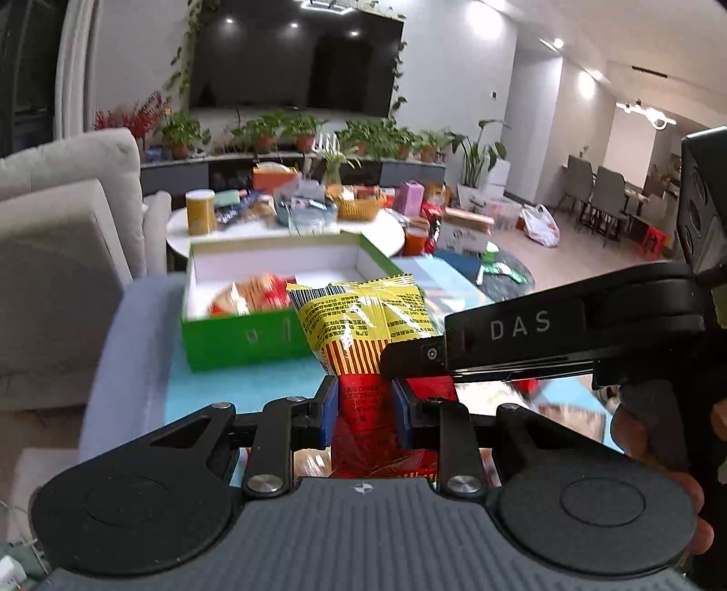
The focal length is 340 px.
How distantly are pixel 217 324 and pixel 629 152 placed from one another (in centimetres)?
575.2

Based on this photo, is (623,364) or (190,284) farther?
(190,284)

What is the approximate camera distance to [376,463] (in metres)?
0.13

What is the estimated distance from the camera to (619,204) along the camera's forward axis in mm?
2803

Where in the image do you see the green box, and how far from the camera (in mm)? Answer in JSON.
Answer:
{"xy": [246, 337], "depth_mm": 328}

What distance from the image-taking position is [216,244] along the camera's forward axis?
45.6cm

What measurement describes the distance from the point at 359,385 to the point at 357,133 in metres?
2.63

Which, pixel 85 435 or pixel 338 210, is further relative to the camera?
pixel 338 210

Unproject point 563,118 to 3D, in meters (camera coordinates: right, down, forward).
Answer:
(2.558, -2.382, 3.314)

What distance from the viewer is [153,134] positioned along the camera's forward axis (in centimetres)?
176.2

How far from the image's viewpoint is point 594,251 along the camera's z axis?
9.379 ft

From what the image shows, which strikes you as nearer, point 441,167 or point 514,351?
point 514,351

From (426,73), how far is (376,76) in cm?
51.4

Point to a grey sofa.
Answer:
(59, 255)

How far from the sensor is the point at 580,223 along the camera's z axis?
12.313 ft

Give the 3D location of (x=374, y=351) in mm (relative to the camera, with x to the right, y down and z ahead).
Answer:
(5, 22, 160)

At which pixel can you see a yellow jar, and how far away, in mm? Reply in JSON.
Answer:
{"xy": [201, 212], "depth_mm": 829}

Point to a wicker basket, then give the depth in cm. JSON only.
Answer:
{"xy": [359, 207], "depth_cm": 104.9}

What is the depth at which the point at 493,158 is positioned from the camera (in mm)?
2744

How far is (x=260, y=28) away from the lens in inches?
66.75

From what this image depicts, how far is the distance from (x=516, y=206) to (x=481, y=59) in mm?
1545

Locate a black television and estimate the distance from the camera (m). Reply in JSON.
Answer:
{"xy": [296, 59], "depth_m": 1.943}
